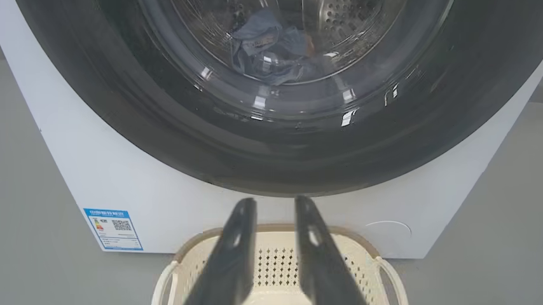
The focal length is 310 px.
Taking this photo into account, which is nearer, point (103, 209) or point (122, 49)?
point (122, 49)

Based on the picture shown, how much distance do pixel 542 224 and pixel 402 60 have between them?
60.1cm

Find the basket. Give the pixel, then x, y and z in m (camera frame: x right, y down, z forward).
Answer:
(360, 240), at (0.127, 0.126, 0.434)

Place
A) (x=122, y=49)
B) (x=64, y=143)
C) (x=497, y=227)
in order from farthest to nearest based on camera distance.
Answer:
(x=497, y=227), (x=64, y=143), (x=122, y=49)

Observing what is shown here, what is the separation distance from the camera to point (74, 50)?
0.272m

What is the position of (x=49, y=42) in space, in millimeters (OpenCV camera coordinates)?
(-190, -94, 265)

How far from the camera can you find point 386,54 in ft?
1.082

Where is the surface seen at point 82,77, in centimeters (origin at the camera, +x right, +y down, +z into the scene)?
(-17.5, -6.9, 28.9)

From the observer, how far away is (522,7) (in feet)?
0.793

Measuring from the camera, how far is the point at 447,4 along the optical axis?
0.274 metres

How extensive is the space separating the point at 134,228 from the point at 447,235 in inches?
22.59

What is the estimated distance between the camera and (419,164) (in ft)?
1.122

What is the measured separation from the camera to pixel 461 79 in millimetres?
286

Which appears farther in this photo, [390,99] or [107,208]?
[107,208]

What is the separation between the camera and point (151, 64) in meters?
0.305

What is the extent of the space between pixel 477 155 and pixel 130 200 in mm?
473

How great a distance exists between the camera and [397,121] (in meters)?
0.323

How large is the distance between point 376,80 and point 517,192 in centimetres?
62.4
